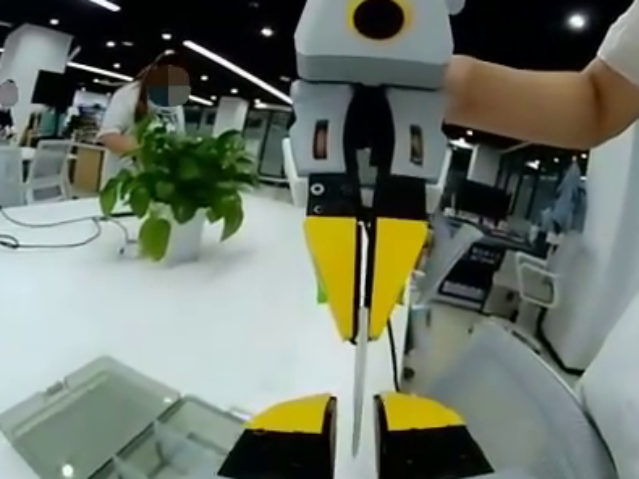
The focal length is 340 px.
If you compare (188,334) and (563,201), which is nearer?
(188,334)

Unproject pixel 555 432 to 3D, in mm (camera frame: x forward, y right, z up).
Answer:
(168, 163, -138)

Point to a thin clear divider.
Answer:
[359, 373]

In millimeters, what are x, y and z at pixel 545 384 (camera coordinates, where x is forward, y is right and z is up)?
(211, 179, -117)

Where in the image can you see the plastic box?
[80, 416]

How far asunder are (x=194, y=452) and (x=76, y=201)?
1.113 m

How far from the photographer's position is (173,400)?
0.271 meters

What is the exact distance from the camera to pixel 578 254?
82.27 inches

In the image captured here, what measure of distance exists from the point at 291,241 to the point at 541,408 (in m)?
0.950

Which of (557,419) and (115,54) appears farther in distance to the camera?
(115,54)

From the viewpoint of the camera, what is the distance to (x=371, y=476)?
0.261 m

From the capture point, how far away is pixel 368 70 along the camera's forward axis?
0.155 meters

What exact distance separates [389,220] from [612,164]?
8.959ft

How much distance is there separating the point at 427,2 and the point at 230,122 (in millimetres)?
5651

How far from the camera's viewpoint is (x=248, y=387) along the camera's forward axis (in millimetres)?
367

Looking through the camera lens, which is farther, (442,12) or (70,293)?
(70,293)

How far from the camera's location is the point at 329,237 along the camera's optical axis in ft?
0.417

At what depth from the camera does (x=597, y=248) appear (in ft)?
6.085

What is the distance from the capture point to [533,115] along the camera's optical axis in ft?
0.837
